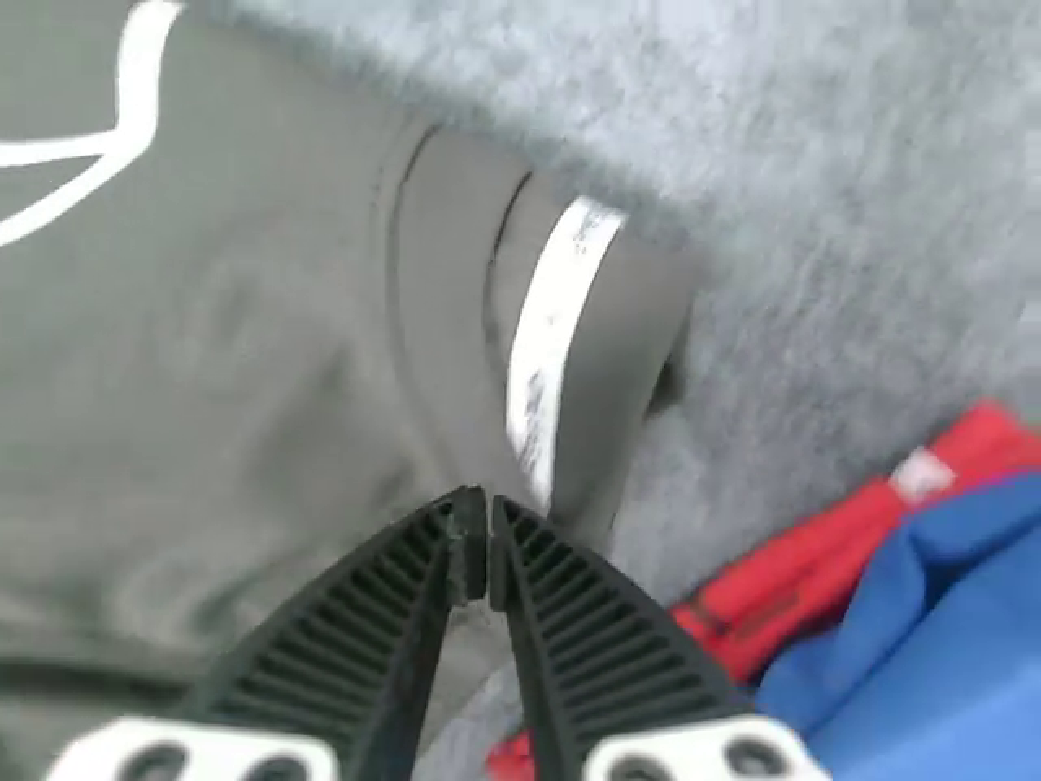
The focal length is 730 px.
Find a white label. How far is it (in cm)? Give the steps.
Location: (545, 349)
Edge pixels: (522, 460), (590, 199)
Apparent size = sqrt((590 - 522)^2 + (460 - 199)^2) = 270 px
True size ≈ 5.9 cm
Depth = focal length * true size / apparent size = 730 * 5.9 / 270 = 16.0 cm
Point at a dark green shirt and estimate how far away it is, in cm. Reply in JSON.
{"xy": [213, 360], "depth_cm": 15.8}
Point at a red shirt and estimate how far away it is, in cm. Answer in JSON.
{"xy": [797, 594], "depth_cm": 16.8}
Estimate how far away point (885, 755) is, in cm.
14.8
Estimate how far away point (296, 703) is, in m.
0.082
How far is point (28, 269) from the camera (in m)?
0.148
